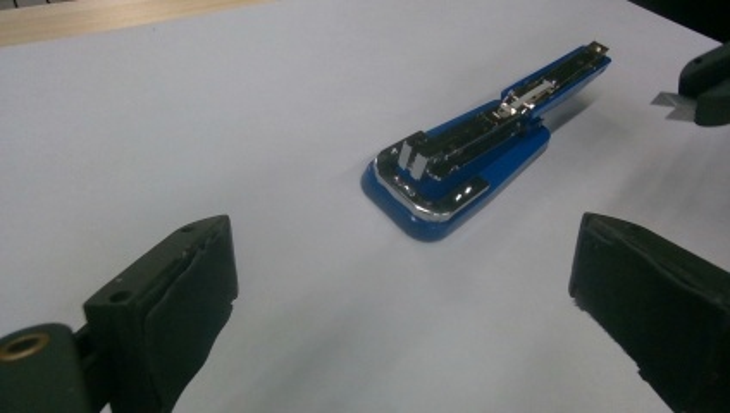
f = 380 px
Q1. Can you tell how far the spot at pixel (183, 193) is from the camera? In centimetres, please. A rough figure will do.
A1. Roughly 19 cm.

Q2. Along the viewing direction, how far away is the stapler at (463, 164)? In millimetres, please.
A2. Roughly 195 mm.

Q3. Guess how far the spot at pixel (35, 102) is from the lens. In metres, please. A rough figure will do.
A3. Roughly 0.22 m.

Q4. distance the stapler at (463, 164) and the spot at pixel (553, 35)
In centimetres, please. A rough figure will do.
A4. Roughly 27 cm.

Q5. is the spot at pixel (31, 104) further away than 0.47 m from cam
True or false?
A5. False.

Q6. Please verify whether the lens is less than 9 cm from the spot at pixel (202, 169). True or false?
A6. False.

